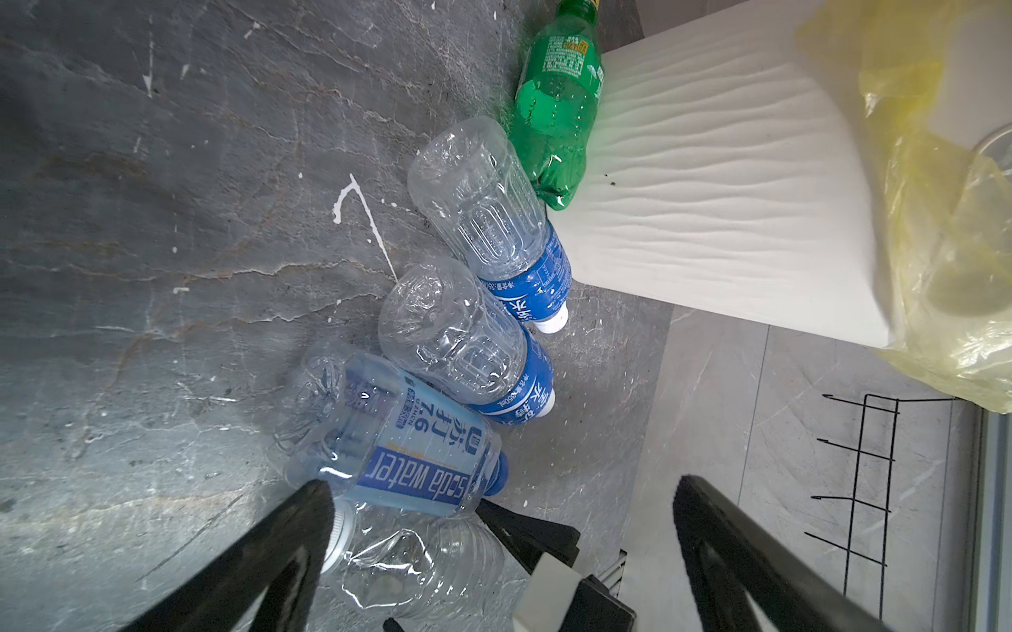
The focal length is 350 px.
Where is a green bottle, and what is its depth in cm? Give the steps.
Position in the image: (564, 73)
Edges: (517, 92), (596, 109)
Size in the image = sqrt((596 - 517)^2 + (109 - 92)^2) = 81 px
Physical size: about 5.8 cm
Distance from the camera = focal length * physical size / size in the image = 350 * 5.8 / 81 = 25.1 cm
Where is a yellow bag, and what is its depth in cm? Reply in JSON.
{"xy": [880, 40], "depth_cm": 17.3}
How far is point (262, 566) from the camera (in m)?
0.07
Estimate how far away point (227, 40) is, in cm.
13.8
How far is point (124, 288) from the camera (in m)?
0.13
